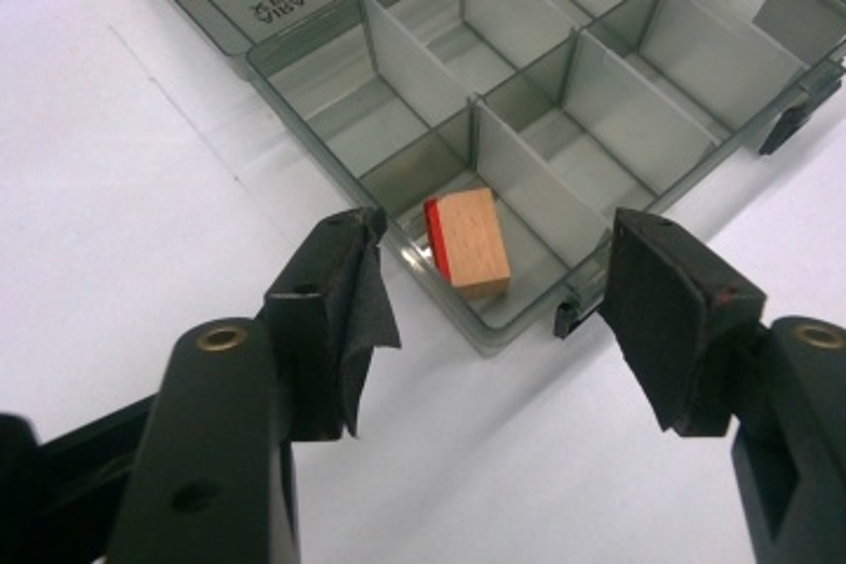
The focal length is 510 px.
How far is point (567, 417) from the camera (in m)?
0.173
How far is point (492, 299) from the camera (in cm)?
18.6
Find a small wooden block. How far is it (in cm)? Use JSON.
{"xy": [473, 238], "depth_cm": 17.7}
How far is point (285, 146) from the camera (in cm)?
20.8
